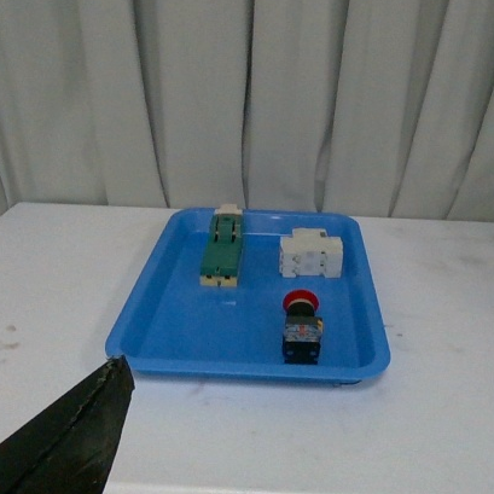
Side of the blue tray at pixel (180, 327) the gripper is on (as seen in the image): right
Horizontally in the image, the button is, relative to the blue tray at pixel (180, 327), to the right.
